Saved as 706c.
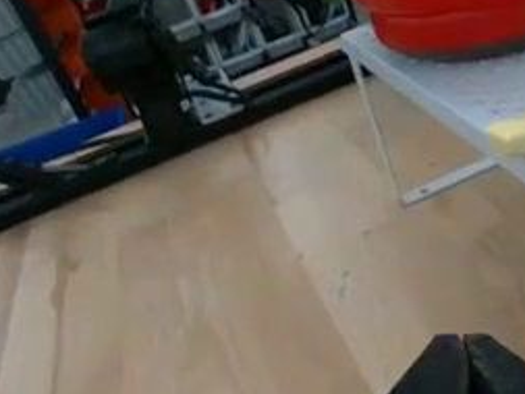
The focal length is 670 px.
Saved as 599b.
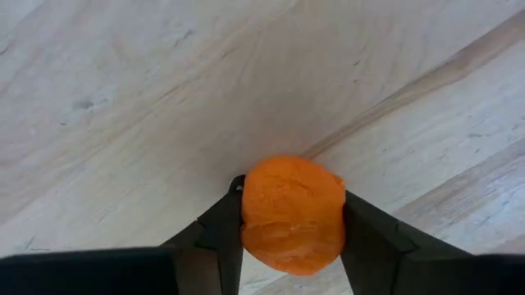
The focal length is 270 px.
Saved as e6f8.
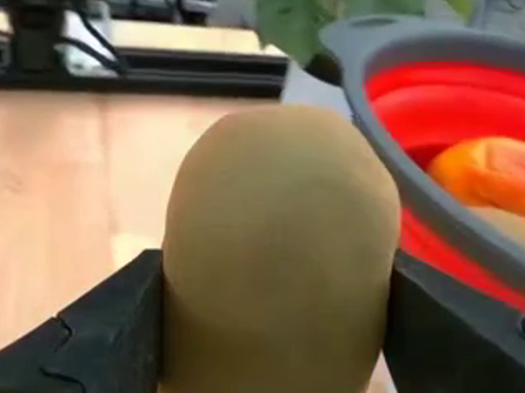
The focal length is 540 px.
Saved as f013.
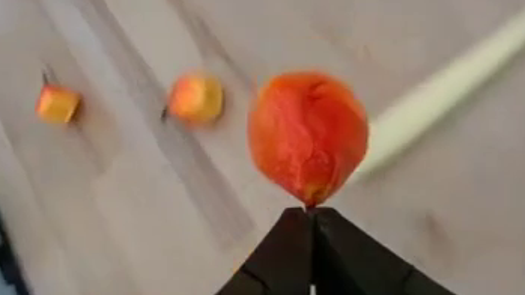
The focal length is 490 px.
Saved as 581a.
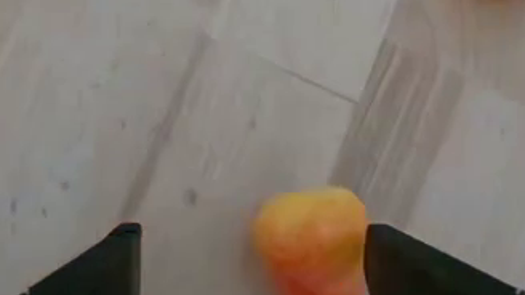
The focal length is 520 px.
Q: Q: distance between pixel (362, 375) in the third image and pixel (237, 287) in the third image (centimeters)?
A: 3 centimeters
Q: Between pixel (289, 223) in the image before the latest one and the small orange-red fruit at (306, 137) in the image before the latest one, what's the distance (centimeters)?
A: 2 centimeters
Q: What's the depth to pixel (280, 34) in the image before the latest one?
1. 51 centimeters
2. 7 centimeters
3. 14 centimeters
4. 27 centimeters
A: 4. 27 centimeters
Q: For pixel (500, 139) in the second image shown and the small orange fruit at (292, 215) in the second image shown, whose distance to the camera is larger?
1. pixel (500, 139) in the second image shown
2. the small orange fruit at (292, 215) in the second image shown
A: 1. pixel (500, 139) in the second image shown
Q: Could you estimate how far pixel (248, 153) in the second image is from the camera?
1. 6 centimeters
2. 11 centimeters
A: 2. 11 centimeters
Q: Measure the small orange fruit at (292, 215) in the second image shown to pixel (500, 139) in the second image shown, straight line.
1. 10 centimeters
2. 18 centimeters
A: 1. 10 centimeters
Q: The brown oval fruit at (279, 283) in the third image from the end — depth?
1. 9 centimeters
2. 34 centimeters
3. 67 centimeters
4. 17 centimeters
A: 1. 9 centimeters
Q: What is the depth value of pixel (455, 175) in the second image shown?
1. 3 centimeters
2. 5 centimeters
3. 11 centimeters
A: 3. 11 centimeters
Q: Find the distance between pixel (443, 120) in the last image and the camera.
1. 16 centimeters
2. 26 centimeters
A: 1. 16 centimeters
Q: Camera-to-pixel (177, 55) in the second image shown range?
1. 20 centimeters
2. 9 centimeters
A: 2. 9 centimeters
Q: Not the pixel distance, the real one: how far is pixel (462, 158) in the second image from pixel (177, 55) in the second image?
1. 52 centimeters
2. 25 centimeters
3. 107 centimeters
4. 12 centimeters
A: 4. 12 centimeters
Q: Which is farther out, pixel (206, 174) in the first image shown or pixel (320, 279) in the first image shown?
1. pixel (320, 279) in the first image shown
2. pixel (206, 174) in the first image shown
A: 2. pixel (206, 174) in the first image shown
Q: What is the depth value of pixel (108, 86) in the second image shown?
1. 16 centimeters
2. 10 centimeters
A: 2. 10 centimeters
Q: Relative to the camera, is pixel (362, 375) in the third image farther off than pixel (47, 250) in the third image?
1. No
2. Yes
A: 1. No
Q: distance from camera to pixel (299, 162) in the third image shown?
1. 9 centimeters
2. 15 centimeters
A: 1. 9 centimeters
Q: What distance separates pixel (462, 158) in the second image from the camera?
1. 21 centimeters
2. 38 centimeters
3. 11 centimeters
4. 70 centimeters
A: 3. 11 centimeters
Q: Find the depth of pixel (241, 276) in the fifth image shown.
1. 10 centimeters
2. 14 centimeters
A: 2. 14 centimeters
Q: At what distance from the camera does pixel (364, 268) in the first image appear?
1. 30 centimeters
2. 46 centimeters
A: 2. 46 centimeters
